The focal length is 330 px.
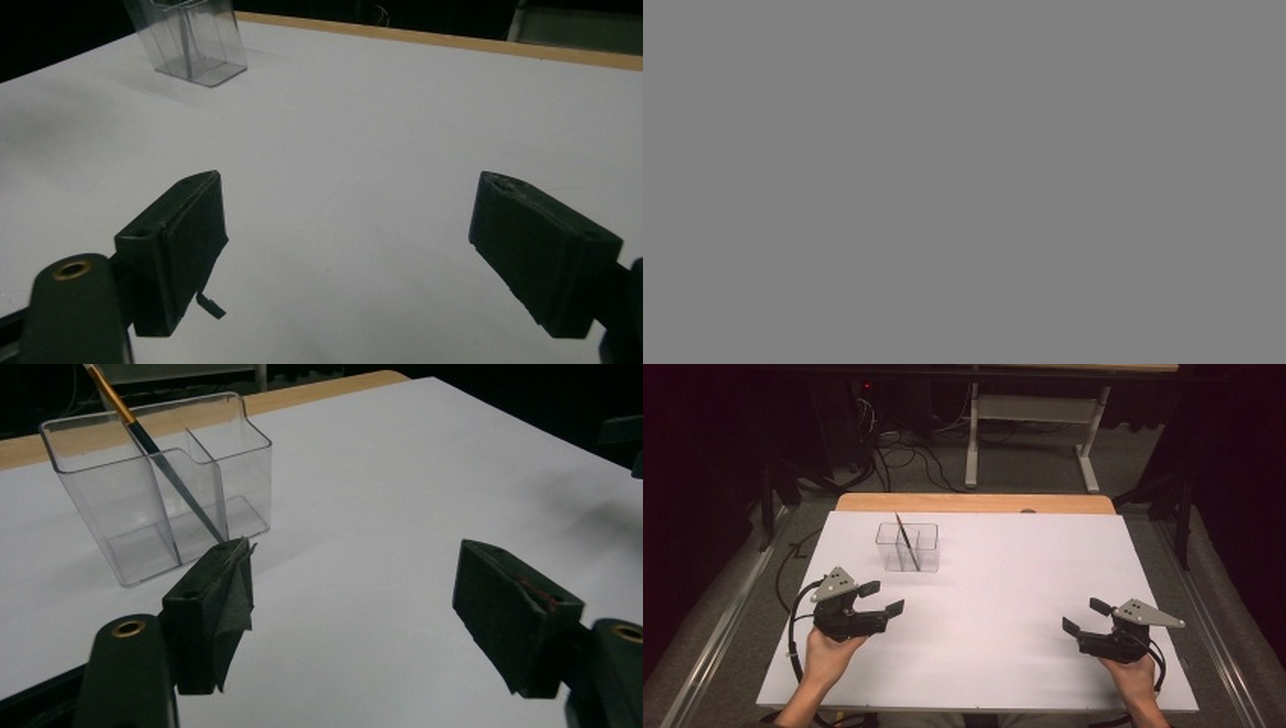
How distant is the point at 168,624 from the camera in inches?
2.72
